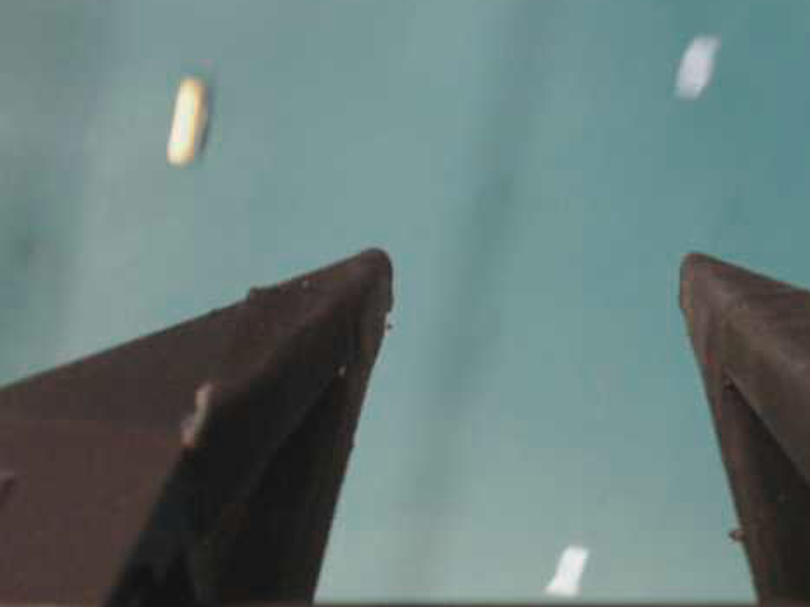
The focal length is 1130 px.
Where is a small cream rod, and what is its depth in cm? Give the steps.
Position in the image: (189, 118)
Edge pixels: (183, 166), (196, 75)
Apparent size = sqrt((196 - 183)^2 + (166 - 75)^2) = 92 px
Physical size: about 3.3 cm
Depth = focal length * physical size / apparent size = 1130 * 3.3 / 92 = 40.5 cm
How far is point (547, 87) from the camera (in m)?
0.429
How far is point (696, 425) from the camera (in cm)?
45.4
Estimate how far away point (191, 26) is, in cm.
40.2
